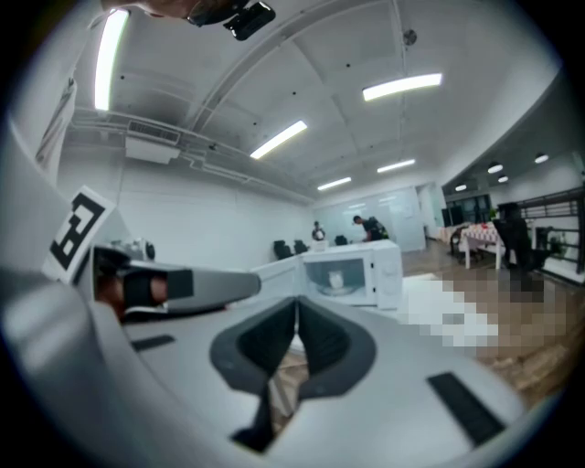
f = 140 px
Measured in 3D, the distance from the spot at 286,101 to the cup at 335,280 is 10 feet.
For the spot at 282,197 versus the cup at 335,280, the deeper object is the spot at 282,197.
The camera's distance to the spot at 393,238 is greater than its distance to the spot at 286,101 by 7 feet.
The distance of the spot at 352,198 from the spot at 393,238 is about 7 feet.
